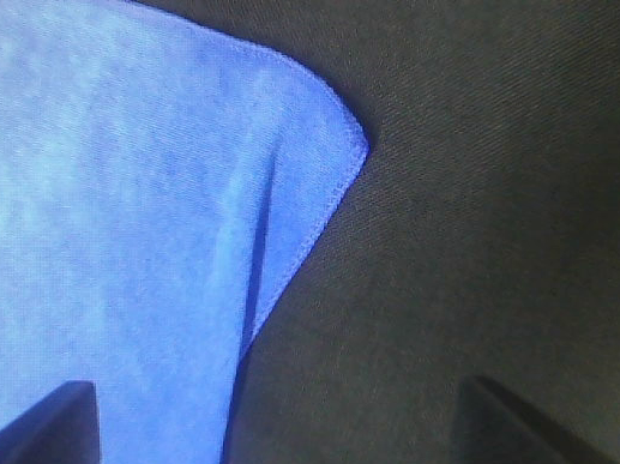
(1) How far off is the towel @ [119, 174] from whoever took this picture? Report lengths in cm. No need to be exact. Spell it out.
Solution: Twenty-eight centimetres.
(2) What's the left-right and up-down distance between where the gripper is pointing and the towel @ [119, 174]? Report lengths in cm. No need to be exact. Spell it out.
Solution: Left seven centimetres, up one centimetre.
